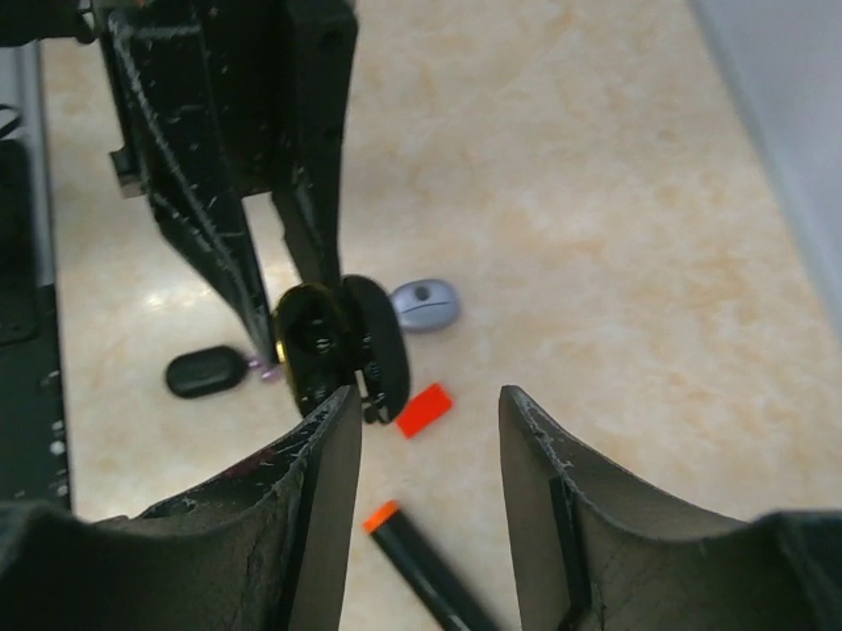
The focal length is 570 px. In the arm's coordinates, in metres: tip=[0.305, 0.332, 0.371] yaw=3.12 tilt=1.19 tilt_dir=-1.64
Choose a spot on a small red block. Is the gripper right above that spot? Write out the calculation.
Small red block: pixel (432, 404)
Spot straight below the gripper: (388, 473)
Error right in the picture ≈ 0.035 m
Error up in the picture ≈ 0.058 m
Picture right, in the arm's axes = (cos(yaw), sin(yaw)) = (cos(3.12), sin(3.12)) = (-1.000, 0.022)
Picture up, in the arm's axes = (-sin(yaw), cos(yaw)) = (-0.022, -1.000)
Move = error right * picture right + error up * picture up = 0.035 * (-1.000, 0.022) + 0.058 * (-0.022, -1.000) = (-0.036, -0.057) m
New position = tip + move = (0.305, 0.332) + (-0.036, -0.057) = (0.269, 0.275) m
Distance to move = sqrt((-0.036)^2 + (-0.057)^2) = 0.067 m
Lined up (within 0.02 m)? 0.067 >= 0.02, so no
